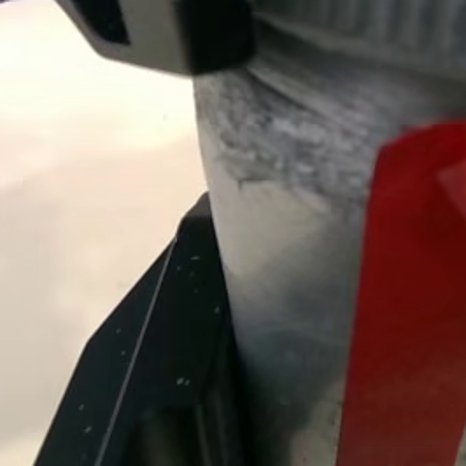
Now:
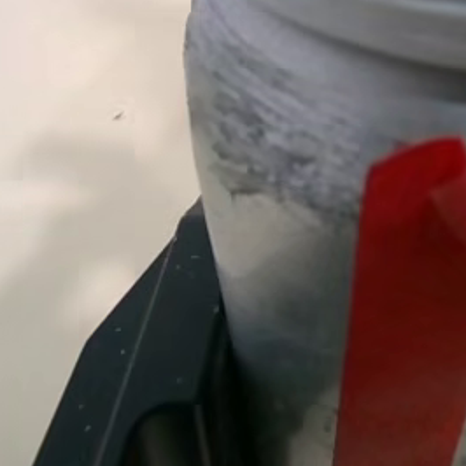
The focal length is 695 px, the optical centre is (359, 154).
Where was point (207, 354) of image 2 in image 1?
on the gripper
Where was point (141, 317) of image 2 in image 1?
on the gripper
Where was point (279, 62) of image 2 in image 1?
moved
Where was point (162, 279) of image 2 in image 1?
on the gripper
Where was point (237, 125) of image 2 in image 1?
moved
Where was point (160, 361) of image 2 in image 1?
on the gripper
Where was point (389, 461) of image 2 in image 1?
on the gripper
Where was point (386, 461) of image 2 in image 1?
on the gripper
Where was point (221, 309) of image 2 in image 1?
on the gripper
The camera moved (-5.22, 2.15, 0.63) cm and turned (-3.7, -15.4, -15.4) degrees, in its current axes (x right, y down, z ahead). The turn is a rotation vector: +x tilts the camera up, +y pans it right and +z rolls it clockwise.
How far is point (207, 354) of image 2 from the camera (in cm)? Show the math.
Match in image 1: it moves with the camera, so can't triangulate
Estimated depth ≈ 6.1 cm
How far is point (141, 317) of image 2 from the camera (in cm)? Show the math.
Match in image 1: it moves with the camera, so can't triangulate
Estimated depth ≈ 6.5 cm
